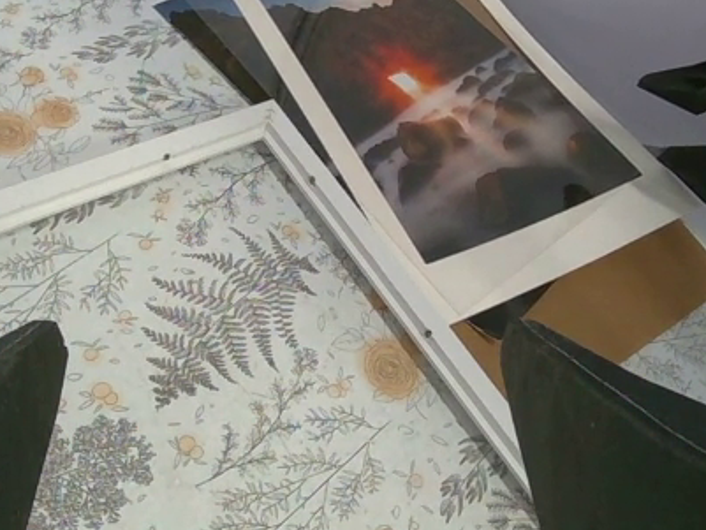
What's the range from the camera to pixel <502, 236> (metres)?
Answer: 0.633
Is the camera closer to pixel <64, 435> than to pixel <492, 111>? Yes or no?
Answer: Yes.
How much more distant from the viewpoint is pixel <546, 199> than pixel <372, 388> (metres)?
Answer: 0.161
Estimate the true distance between pixel <64, 435> and pixel <372, 388>. Use metres.
Answer: 0.200
closer to camera: pixel <543, 169> or pixel <333, 333>?
Answer: pixel <333, 333>
how far pixel <546, 199> from pixel <543, 169>
Use metres.
Answer: 0.034
dist pixel <333, 333> to pixel <492, 111> (metres)?
Answer: 0.301
